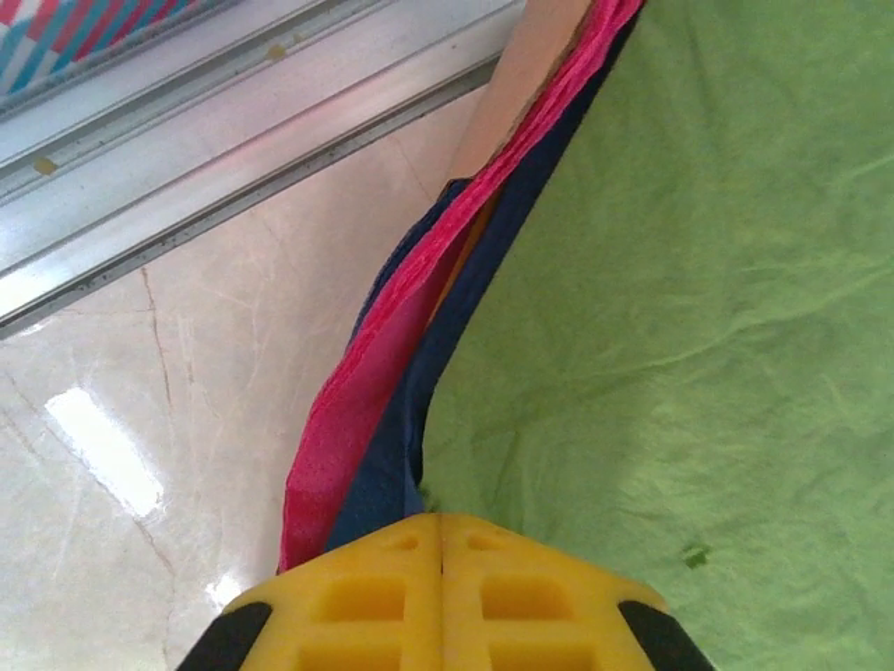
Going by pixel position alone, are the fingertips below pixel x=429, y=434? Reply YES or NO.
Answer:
YES
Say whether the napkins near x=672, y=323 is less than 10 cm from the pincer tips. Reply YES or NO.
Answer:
YES
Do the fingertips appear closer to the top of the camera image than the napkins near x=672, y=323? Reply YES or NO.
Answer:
NO
